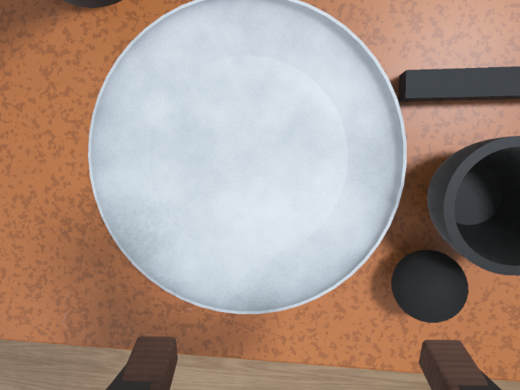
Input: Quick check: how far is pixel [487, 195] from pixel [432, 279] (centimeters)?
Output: 6.5 centimeters
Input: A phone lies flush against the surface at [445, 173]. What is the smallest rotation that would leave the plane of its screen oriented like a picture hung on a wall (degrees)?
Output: 2 degrees
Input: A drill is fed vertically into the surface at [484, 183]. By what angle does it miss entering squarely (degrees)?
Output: 0 degrees
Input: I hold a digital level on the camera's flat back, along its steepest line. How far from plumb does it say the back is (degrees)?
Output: 81 degrees
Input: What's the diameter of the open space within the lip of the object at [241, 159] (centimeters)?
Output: 17.8 centimeters
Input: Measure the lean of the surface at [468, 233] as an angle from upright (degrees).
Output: 20 degrees
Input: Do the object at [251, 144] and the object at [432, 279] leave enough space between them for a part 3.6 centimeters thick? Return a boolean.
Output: false
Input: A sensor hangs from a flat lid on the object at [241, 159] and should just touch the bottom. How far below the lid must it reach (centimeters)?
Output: 1.9 centimeters
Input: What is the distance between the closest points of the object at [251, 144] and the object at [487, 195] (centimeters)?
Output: 1.3 centimeters
